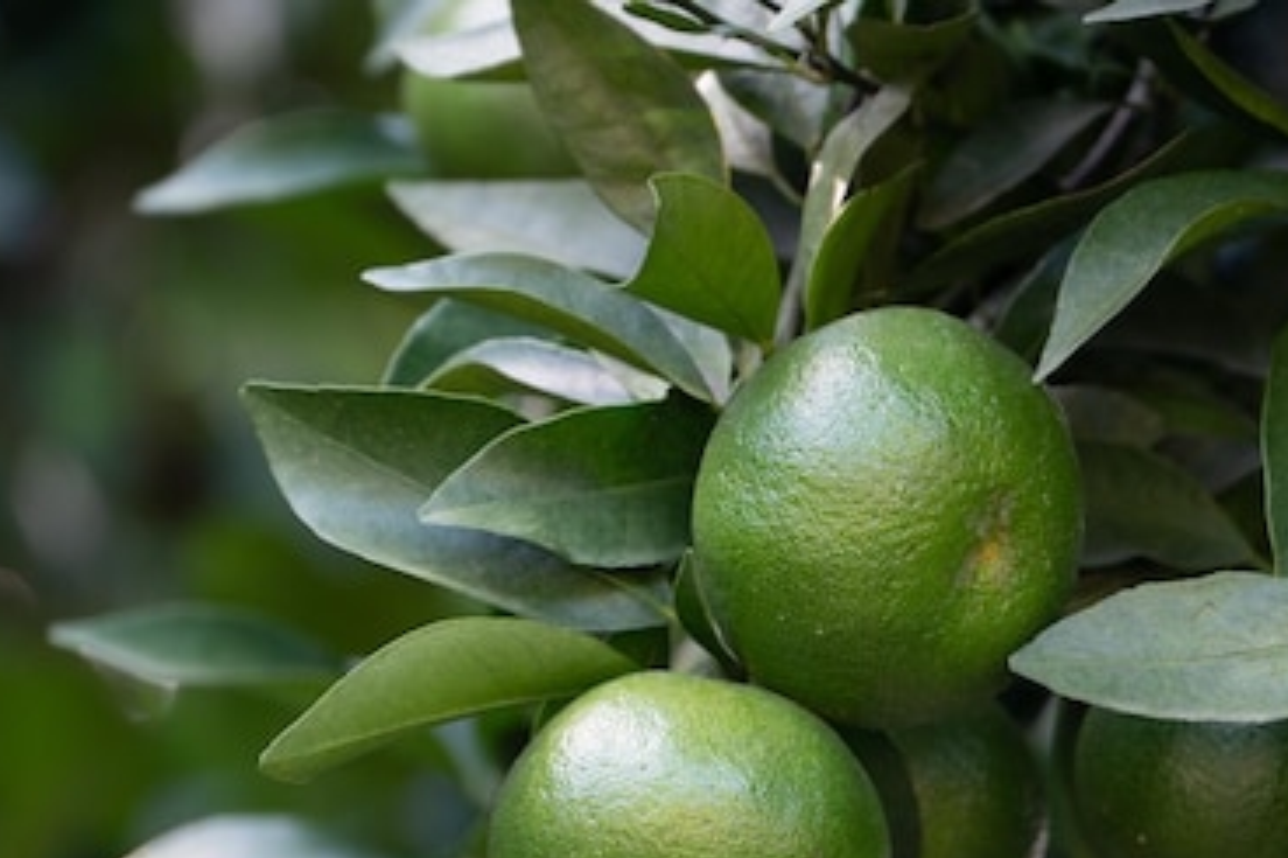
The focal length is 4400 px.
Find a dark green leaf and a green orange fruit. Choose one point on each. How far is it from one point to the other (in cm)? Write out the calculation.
Dark green leaf: at (390, 488), depth ≈ 71.8 cm
Green orange fruit: at (691, 852), depth ≈ 67.6 cm
Difference across the image ≈ 7.8 cm
Depth difference = 71.8 − 67.6 = 4.2 cm
Distance = √(difference across the image² + depth difference²) = √(7.8² + 4.2²) = 8.9 cm
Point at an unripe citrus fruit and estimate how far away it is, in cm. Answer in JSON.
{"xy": [887, 516], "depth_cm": 67.9}
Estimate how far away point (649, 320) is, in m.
0.71
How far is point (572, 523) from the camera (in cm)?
70.1
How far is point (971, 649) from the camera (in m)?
0.69
